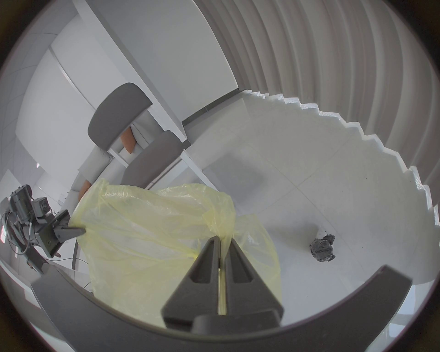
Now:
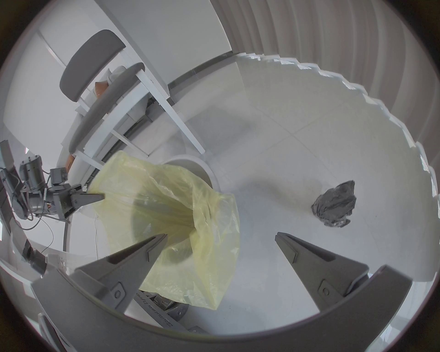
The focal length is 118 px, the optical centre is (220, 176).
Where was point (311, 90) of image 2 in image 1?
[312, 137]
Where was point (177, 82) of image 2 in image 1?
[190, 119]
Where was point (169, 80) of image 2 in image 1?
[183, 117]
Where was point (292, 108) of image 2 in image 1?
[296, 160]
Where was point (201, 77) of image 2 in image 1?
[212, 116]
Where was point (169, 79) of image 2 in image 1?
[183, 116]
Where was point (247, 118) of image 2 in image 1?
[259, 170]
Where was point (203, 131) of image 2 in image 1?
[223, 179]
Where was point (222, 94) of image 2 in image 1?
[235, 141]
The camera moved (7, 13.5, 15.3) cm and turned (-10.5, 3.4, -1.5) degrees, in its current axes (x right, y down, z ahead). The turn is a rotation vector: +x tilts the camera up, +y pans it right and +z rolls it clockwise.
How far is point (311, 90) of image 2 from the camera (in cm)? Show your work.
Match in image 1: (312, 137)
Lens distortion: too large to triangulate
Depth ≈ 49.5 cm
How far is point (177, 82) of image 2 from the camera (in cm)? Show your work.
Match in image 1: (190, 119)
Lens distortion: too large to triangulate
Depth ≈ 141.4 cm
